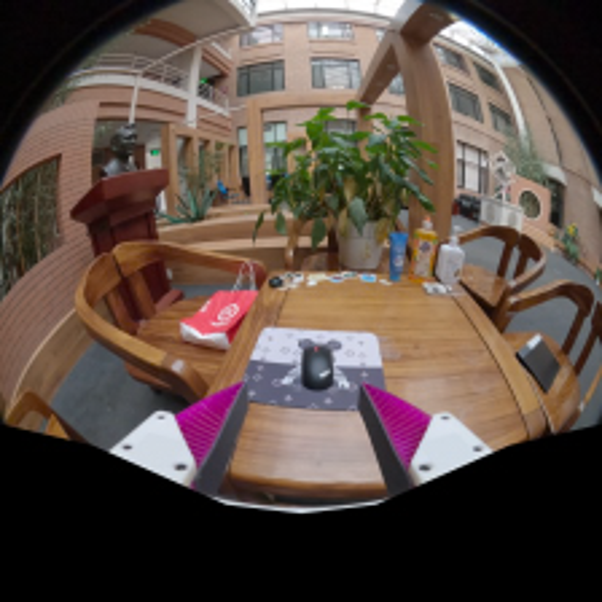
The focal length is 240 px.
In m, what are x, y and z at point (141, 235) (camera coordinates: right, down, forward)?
(-1.109, -0.451, 1.300)

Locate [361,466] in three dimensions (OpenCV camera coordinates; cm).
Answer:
(8.2, 22.6, 25.3)

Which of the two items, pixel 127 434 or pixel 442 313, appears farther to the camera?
pixel 127 434

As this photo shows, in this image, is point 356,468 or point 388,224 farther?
point 388,224

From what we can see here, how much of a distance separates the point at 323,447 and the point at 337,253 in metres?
1.33

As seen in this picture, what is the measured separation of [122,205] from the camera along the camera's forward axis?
1.02 m

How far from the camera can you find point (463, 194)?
531.2 cm

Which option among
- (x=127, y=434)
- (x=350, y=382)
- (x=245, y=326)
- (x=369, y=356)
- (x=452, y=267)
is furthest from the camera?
(x=127, y=434)

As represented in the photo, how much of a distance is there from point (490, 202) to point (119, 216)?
7066 mm

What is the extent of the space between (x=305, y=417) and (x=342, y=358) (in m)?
0.15

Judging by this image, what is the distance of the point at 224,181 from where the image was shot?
603.3cm

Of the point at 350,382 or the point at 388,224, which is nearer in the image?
the point at 350,382

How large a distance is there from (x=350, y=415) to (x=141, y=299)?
0.97 m

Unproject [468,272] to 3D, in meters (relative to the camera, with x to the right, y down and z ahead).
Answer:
(1.064, -0.175, 1.206)

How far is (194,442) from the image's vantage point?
8.3 cm

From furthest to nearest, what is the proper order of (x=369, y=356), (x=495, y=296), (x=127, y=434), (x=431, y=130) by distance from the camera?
(x=431, y=130) > (x=495, y=296) > (x=127, y=434) > (x=369, y=356)

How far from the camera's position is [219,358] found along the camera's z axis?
693 mm

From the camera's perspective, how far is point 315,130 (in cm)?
92.9

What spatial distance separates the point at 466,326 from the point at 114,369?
5.925ft

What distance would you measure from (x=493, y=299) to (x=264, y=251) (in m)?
1.62

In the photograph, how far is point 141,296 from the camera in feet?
2.83

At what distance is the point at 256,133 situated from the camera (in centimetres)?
368.1

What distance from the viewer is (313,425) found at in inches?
12.62
